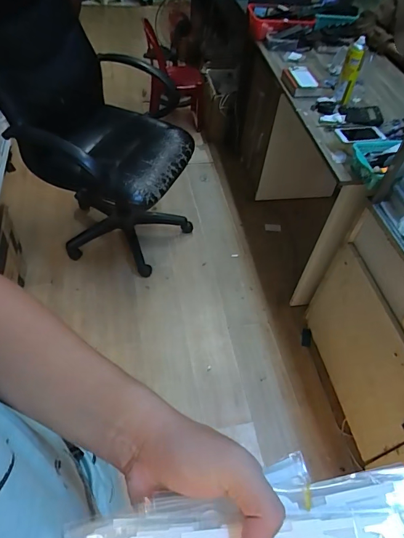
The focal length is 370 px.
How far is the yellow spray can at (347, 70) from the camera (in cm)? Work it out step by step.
Endpoints: (361, 35), (339, 104)
Physical size ≈ 24.6 cm
Apparent size = √((361 − 339)² + (104 − 35)²) = 72 px
Distance = focal length × physical size ÷ apparent size = 370 × 24.6 ÷ 72 = 126.4 cm
